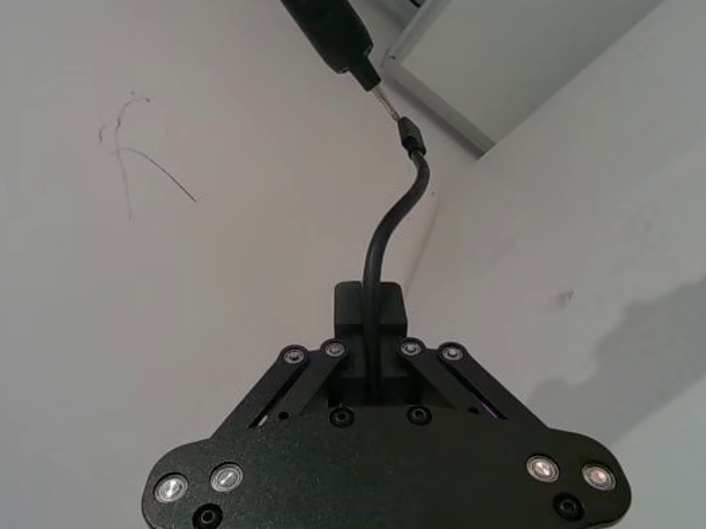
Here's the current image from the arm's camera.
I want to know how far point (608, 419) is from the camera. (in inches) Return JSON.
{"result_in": 12.1}
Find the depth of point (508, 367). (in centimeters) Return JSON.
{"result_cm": 42.6}
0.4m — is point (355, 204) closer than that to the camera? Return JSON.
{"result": false}
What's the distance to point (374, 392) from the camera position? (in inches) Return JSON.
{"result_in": 5.9}
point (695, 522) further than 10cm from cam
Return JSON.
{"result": true}
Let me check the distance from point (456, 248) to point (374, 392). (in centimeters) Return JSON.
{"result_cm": 56.7}
